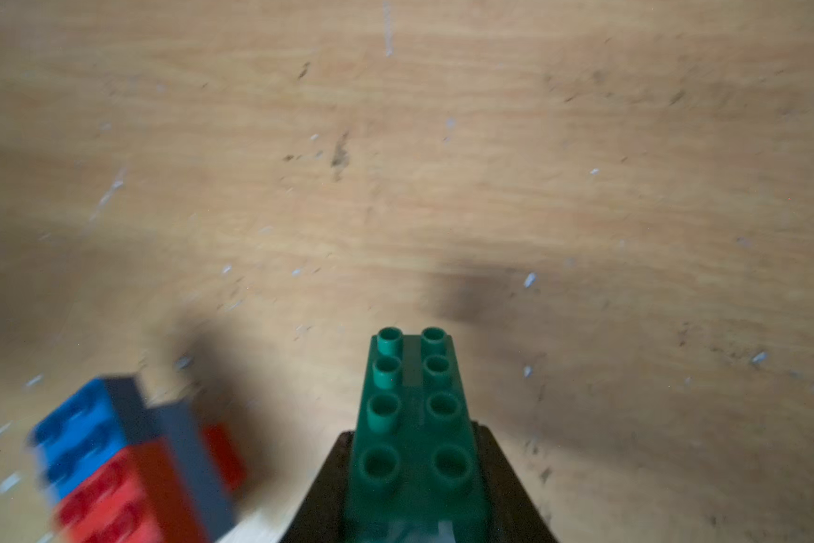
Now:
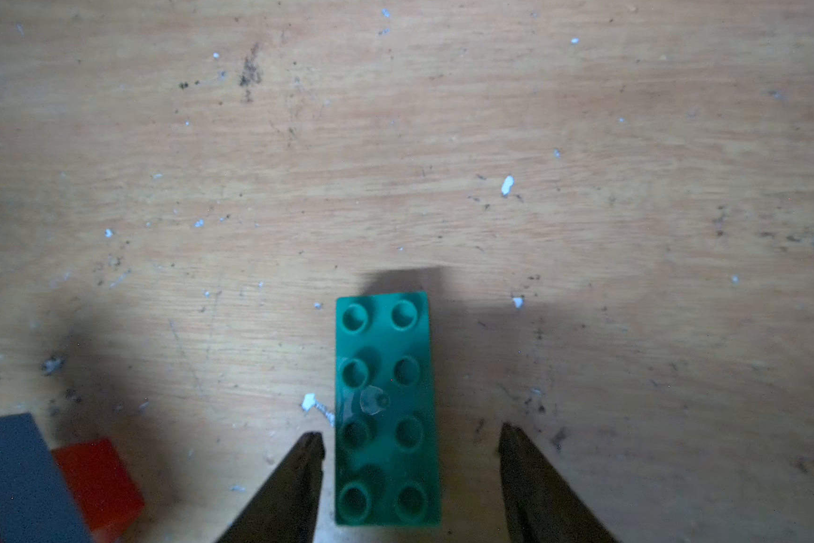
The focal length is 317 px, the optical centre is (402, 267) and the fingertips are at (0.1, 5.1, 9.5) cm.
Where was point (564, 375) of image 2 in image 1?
[554, 430]
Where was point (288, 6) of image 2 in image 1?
[373, 104]
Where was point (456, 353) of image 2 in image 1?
[478, 402]
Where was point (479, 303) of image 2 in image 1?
[498, 367]
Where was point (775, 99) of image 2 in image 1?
[740, 245]
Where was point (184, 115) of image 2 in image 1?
[287, 183]
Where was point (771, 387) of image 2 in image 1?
[702, 462]
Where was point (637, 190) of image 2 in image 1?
[625, 300]
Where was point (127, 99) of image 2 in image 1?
[244, 162]
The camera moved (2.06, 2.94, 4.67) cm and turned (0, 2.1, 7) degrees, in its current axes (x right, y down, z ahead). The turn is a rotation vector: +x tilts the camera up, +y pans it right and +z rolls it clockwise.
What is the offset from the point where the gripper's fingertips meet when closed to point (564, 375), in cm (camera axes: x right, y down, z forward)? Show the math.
In image 1: (554, 430)
Lens distortion: small, but non-square pixels can throw off triangulation
Depth by eye: about 10.8 cm
Right of the camera: about 5.5 cm
Down from the camera: about 3.4 cm
Offset = (right, down, depth) - fingertips = (5.5, 3.4, 10.8) - (0.1, 5.1, 9.5) = (5.4, -1.7, 1.3) cm
Between the fingers? no
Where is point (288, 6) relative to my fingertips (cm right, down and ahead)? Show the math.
In image 1: (373, 104)
Lens distortion: small
Without the rotation = (373, 104) rotated by (0, -2.1, -7) degrees = (341, 109)
Disparity in y = 109 - 6 = 103 px
Pixels from centre = 109 - 267 = -158 px
Depth = (focal length * move down - pixels from centre * move ahead) / disparity = (317 * 2.94 - (-158) * 4.67) / 103 = (931.98 - (-737.86)) / 103 = 1669.84 / 103 = 16.2 cm
Right of the camera: about -5.9 cm
Down from the camera: about -12.4 cm
Offset = (right, down, depth) - fingertips = (-5.9, -12.4, 16.2) - (0.1, 5.1, 9.5) = (-6.0, -17.5, 6.7) cm
Between the fingers? no
